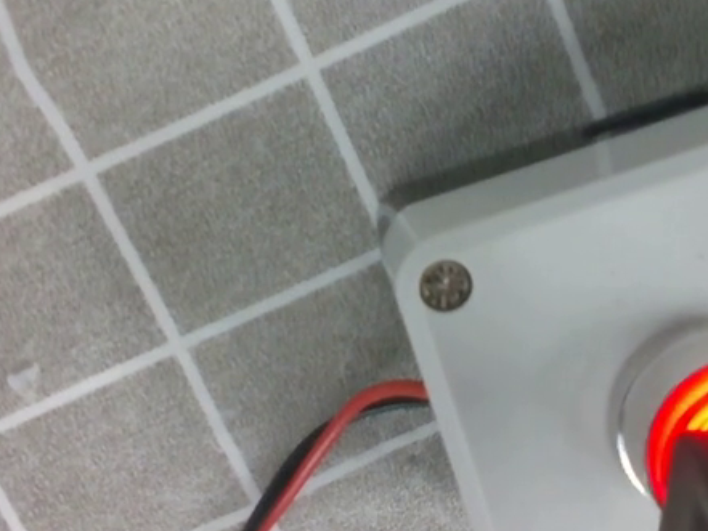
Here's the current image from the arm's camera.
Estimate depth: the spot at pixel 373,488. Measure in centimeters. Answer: Approximately 20.3 centimeters.
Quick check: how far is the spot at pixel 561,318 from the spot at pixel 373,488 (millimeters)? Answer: Approximately 88 millimeters.
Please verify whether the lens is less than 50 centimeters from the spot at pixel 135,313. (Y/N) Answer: Y.
